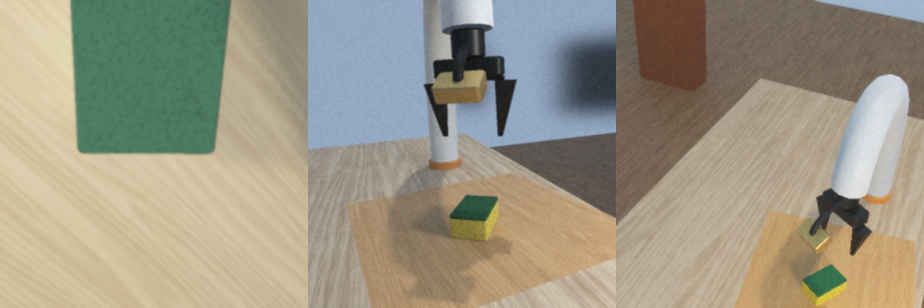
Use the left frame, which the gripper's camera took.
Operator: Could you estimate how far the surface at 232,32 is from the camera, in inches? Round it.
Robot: The depth is 9 in.
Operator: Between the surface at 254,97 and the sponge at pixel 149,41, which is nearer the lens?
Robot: The closer one is the sponge at pixel 149,41.
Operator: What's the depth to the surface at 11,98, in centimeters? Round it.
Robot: Roughly 23 cm from the viewpoint.
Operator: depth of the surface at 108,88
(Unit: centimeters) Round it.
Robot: Roughly 19 cm from the viewpoint.
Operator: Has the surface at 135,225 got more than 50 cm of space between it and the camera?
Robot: Nope.
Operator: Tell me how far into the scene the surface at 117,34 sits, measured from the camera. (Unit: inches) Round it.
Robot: Around 7 in.
